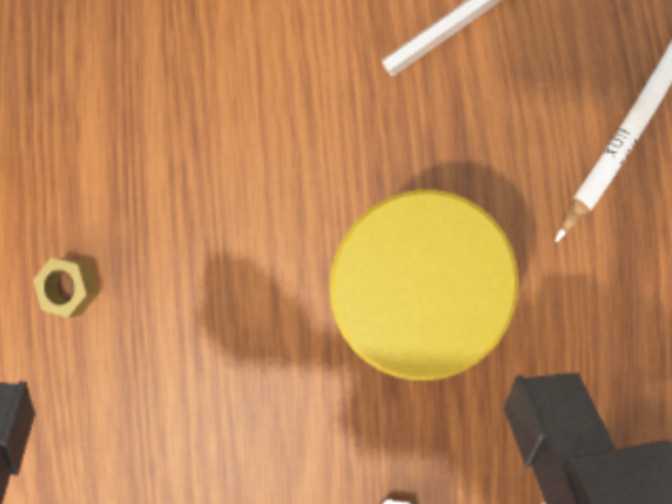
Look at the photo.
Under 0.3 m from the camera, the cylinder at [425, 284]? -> yep
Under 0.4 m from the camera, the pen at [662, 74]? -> yep
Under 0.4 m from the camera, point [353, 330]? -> yep
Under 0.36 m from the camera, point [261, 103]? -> yep
